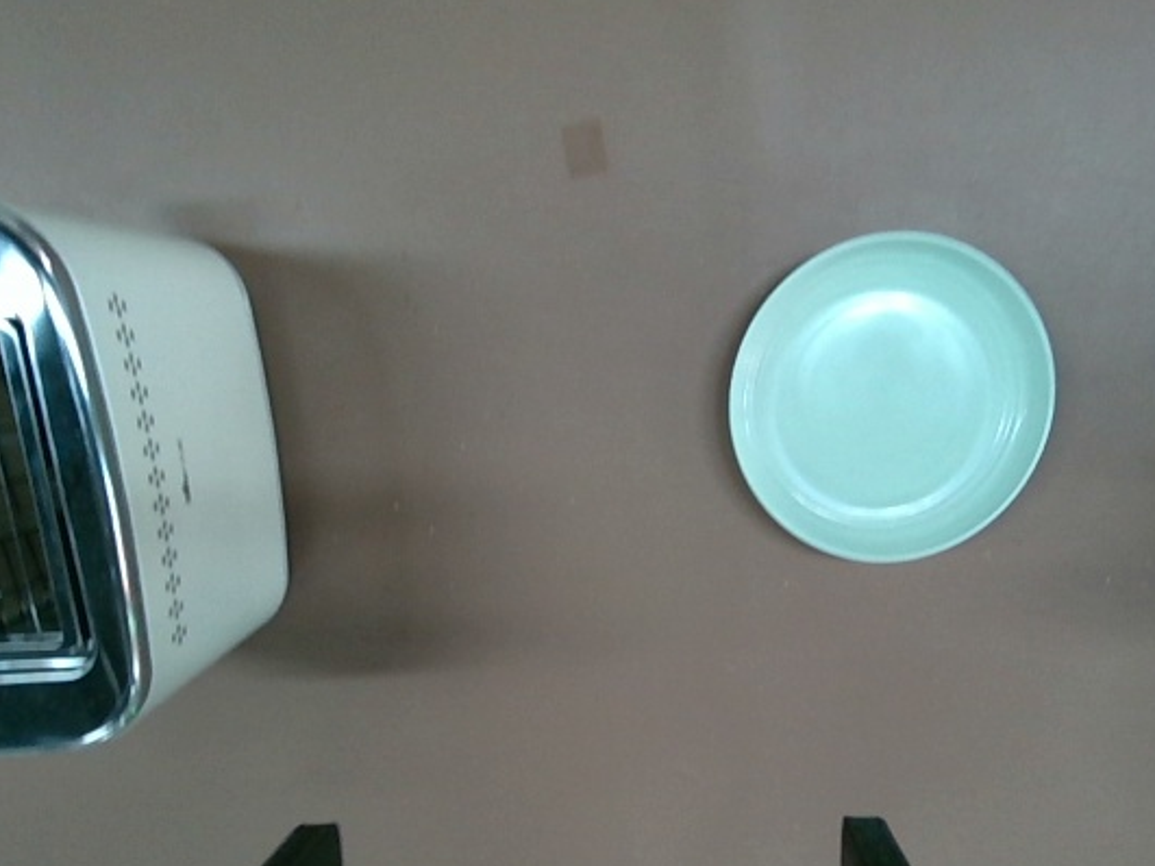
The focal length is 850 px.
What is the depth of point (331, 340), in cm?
52.5
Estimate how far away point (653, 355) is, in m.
0.527
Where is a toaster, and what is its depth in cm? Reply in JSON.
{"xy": [118, 523], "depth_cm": 37.0}
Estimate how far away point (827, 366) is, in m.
0.521
